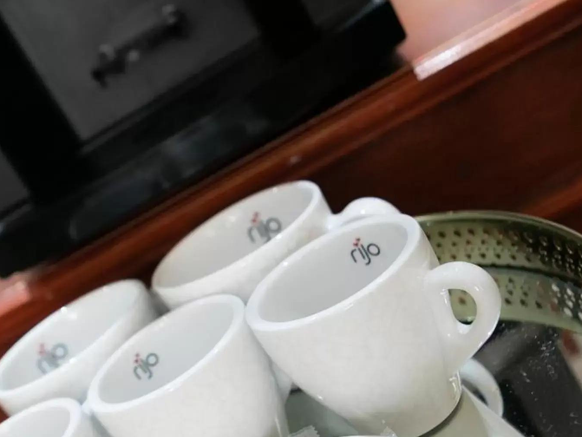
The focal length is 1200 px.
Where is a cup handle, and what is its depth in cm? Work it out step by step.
Position in the image: (445, 315)
Edges: (459, 369), (461, 262)
Size in the image = √((461 - 459)² + (369 - 262)²) = 107 px
Actual size ≈ 3.8 cm
Depth = focal length × actual size / size in the image = 1200 × 3.8 / 107 = 42.6 cm
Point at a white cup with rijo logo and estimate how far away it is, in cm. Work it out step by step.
Position in the image: (375, 324)
Edges: (258, 288), (471, 353)
Size in the image = √((471 - 258)² + (353 - 288)²) = 223 px
Actual size ≈ 8.1 cm
Depth = focal length × actual size / size in the image = 1200 × 8.1 / 223 = 43.6 cm
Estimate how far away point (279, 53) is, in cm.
56.0
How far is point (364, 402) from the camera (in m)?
0.448
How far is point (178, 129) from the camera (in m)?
0.569
